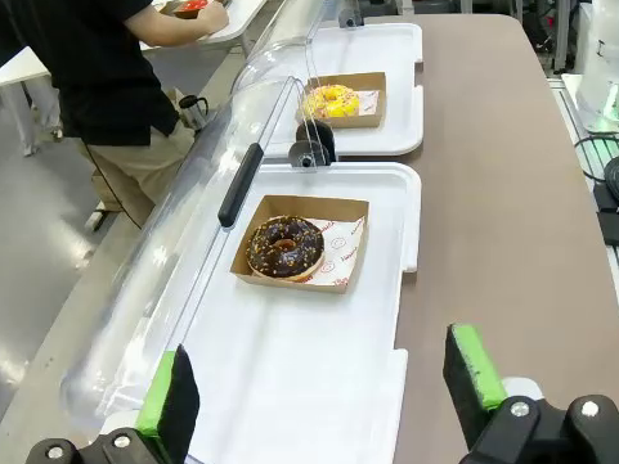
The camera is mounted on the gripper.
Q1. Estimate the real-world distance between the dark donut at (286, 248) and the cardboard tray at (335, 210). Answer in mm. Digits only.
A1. 86

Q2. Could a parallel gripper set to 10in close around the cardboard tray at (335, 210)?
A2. Yes

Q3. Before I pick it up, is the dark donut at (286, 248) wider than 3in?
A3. Yes

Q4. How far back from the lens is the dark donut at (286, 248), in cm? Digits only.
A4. 54.9

